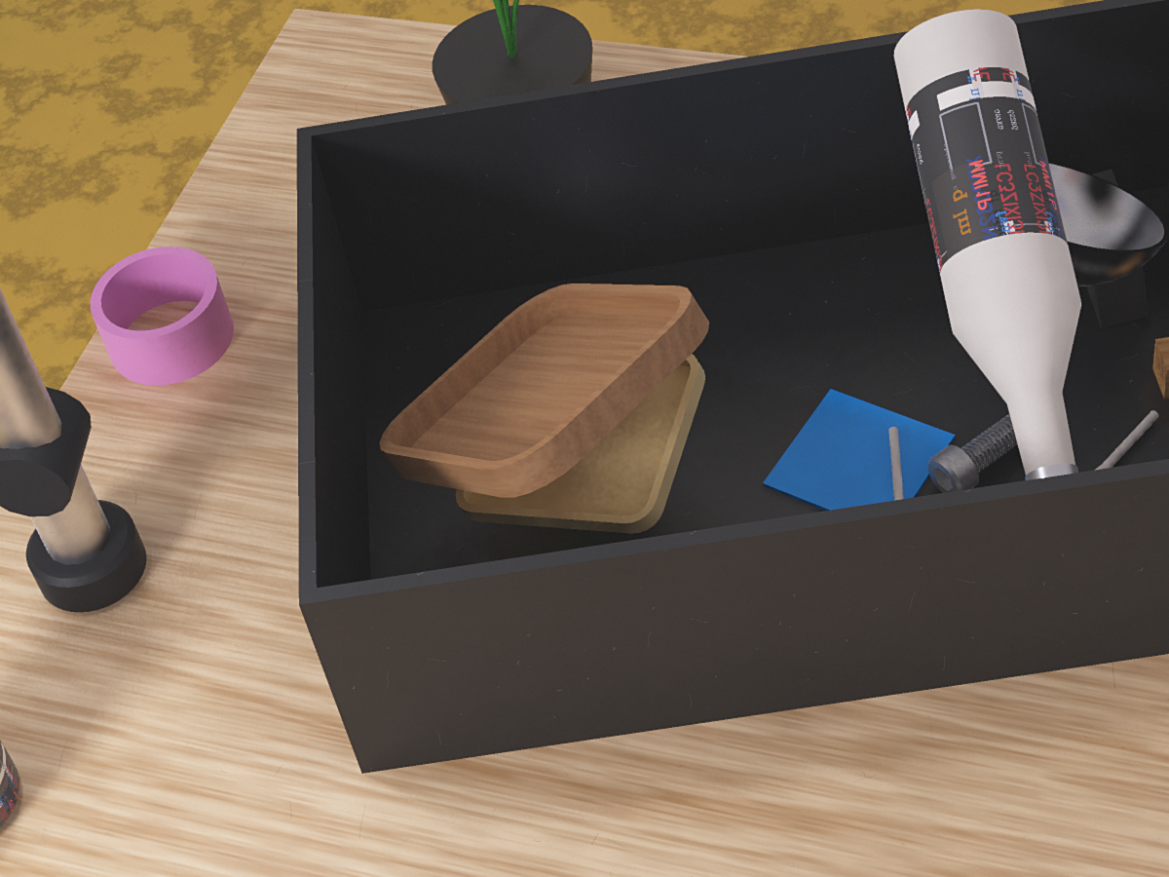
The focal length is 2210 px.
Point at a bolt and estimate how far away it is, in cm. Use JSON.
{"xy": [971, 457], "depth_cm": 139.7}
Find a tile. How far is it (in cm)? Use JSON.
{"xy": [854, 455], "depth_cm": 143.6}
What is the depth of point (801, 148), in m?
1.509
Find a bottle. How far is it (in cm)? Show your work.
Location: (995, 219)
Endpoints: (951, 13), (1050, 475)
Span in pixels = √((1050 - 951)² + (475 - 13)²) = 472 px
Actual span ≈ 28.9 cm
Depth = focal length · actual span / span in pixels = 2210 · 28.9 / 472 = 135.3 cm
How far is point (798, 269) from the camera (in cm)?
155.8
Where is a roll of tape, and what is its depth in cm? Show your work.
Location: (152, 289)
Endpoints: (101, 337), (223, 294)
Span in pixels = √((223 - 101)² + (337 - 294)²) = 129 px
Actual span ≈ 9.0 cm
Depth = focal length · actual span / span in pixels = 2210 · 9.0 / 129 = 154.2 cm
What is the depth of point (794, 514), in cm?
141.4
